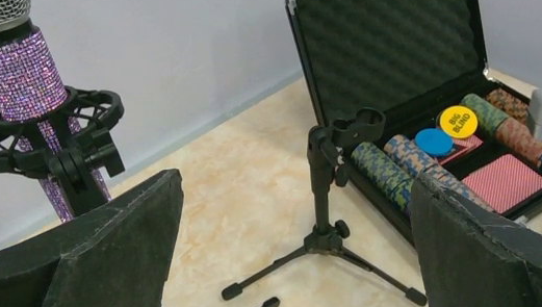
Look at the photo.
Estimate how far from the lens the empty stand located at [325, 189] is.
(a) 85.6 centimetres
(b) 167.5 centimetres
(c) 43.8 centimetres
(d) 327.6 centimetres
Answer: (c)
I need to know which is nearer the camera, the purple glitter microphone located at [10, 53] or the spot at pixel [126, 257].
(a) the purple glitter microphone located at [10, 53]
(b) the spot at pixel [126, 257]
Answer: (b)
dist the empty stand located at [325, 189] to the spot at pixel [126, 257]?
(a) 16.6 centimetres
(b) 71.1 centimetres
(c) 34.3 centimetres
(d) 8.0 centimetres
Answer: (c)
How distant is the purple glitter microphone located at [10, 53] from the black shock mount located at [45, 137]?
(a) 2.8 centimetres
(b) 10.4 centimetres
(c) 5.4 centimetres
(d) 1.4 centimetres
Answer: (c)
